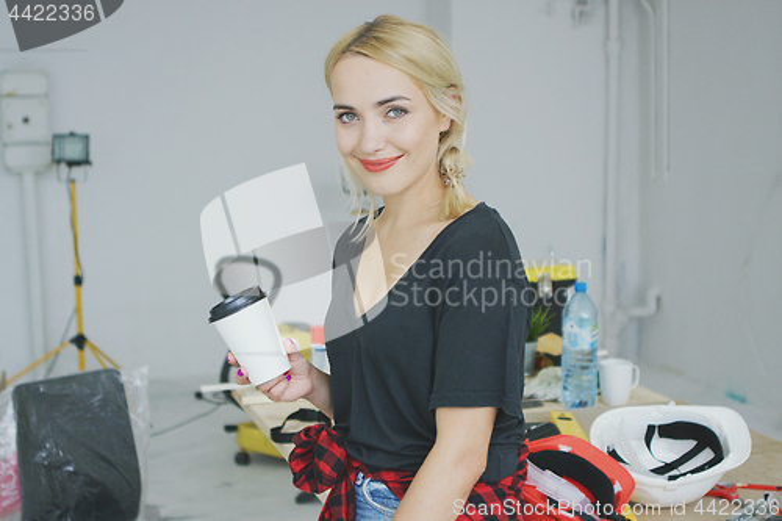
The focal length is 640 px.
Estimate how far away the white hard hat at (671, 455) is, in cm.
130.3
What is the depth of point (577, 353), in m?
1.811
